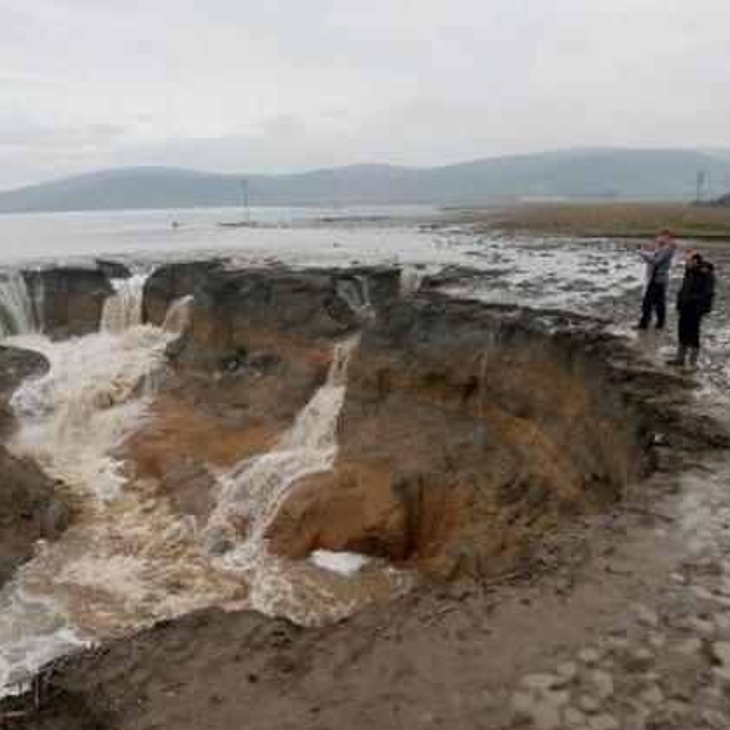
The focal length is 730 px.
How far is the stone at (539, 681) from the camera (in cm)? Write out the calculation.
Edge pixels: (519, 681), (563, 681)
True span ≈ 30.2 cm
Apparent span = 563 − 519 = 44 px
Distance from the camera = focal length × true span ÷ apparent span = 730 × 30.2 ÷ 44 = 501.0 cm
